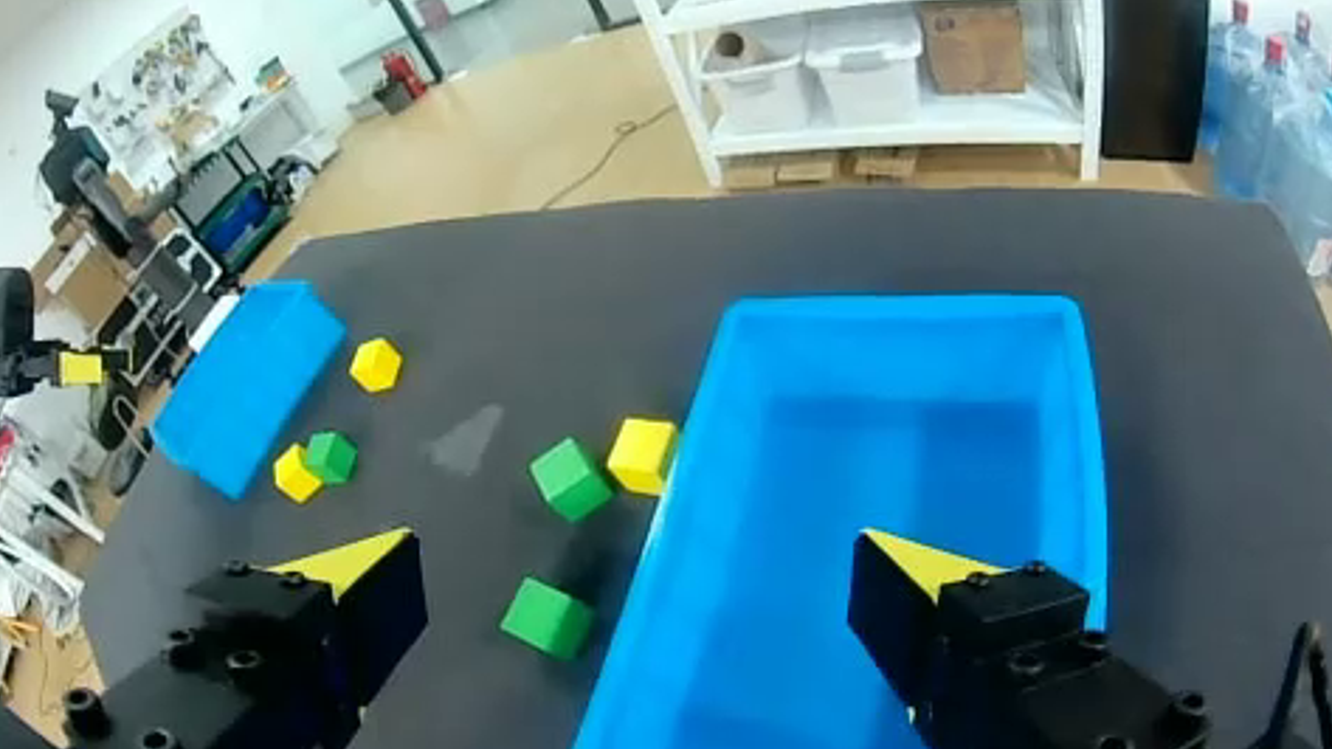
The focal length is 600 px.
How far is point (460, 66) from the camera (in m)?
3.840
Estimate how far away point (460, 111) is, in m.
3.326
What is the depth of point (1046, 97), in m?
1.243
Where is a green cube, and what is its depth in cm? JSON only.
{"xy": [573, 485], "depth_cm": 31.1}
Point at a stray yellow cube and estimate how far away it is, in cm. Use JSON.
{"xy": [373, 364], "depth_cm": 46.3}
